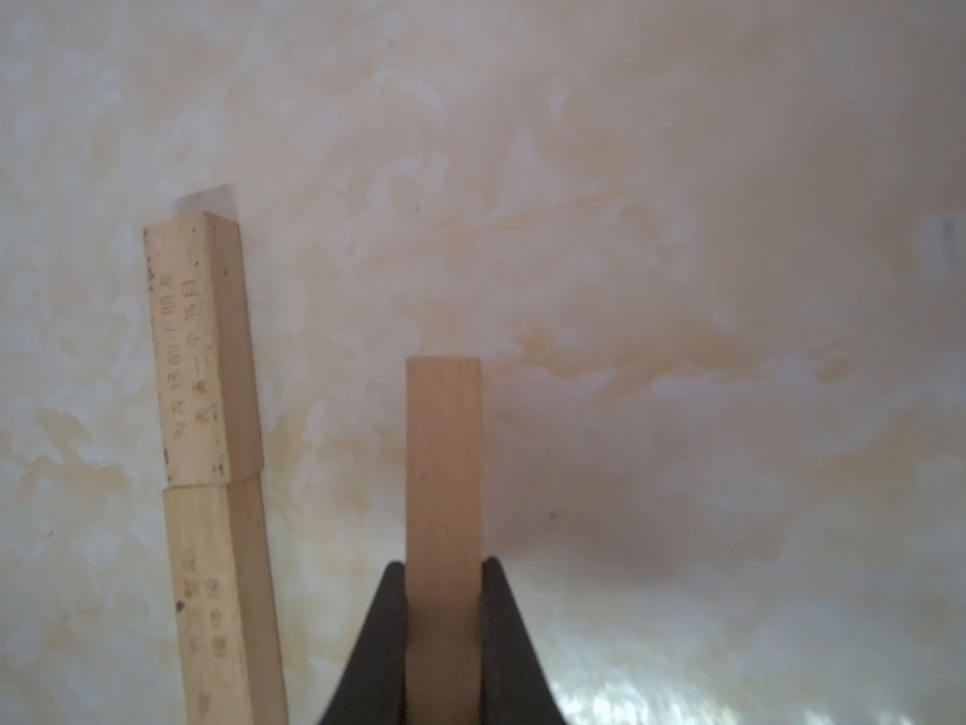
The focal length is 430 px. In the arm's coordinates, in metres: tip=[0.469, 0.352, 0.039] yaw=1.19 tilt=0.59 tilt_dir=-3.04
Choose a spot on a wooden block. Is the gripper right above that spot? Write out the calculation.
Wooden block: pixel (447, 686)
Going straight down, the gripper lands at: (435, 586)
Error right in the picture ≈ 0.009 m
Error up in the picture ≈ -0.005 m
Picture right, in the arm's axes = (cos(yaw), sin(yaw)) = (cos(1.19), sin(1.19)) = (0.372, 0.928)
Picture up, in the arm's axes = (-sin(yaw), cos(yaw)) = (-0.928, 0.372)
Move = error right * picture right + error up * picture up = 0.009 * (0.372, 0.928) + (-0.005) * (-0.928, 0.372) = (0.008, 0.006) m
Target = tip + move = (0.469, 0.352) + (0.008, 0.006) = (0.477, 0.358) m
Length of the move = sqrt(0.008^2 + 0.006^2) = 0.010 m
Lined up (within 0.02 m)? 0.010 < 0.02, so yes
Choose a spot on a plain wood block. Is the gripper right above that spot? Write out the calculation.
Plain wood block: pixel (195, 268)
Going straight down, the gripper lands at: (435, 586)
Error right in the picture ≈ -0.078 m
Error up in the picture ≈ 0.072 m
Picture right, in the arm's axes = (cos(yaw), sin(yaw)) = (cos(1.19), sin(1.19)) = (0.372, 0.928)
Picture up, in the arm's axes = (-sin(yaw), cos(yaw)) = (-0.928, 0.372)
Move = error right * picture right + error up * picture up = -0.078 * (0.372, 0.928) + 0.072 * (-0.928, 0.372) = (-0.096, -0.046) m
Target = tip + move = (0.469, 0.352) + (-0.096, -0.046) = (0.373, 0.306) m
Length of the move = sqrt((-0.096)^2 + (-0.046)^2) = 0.106 m
Lined up (within 0.02 m)? 0.106 >= 0.02, so no
